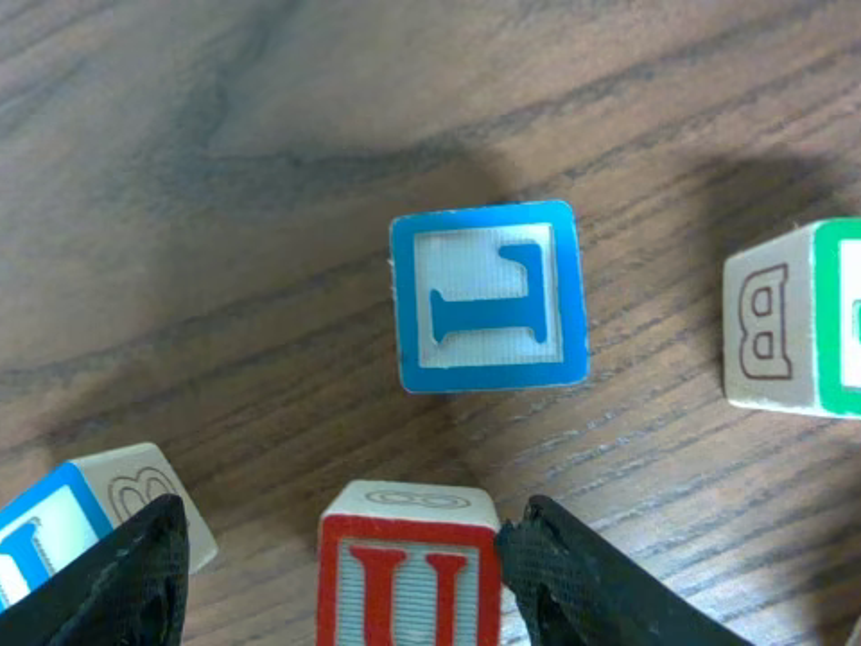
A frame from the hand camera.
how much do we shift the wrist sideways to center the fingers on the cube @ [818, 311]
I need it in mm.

About 73 millimeters to the right, I think.

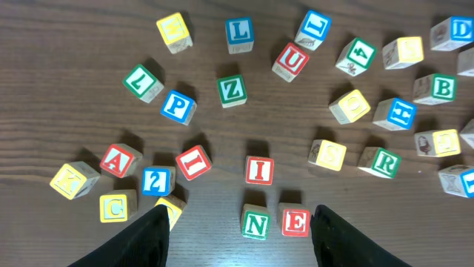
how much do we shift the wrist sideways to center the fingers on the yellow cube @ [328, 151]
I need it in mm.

About 105 millimeters to the right, I think.

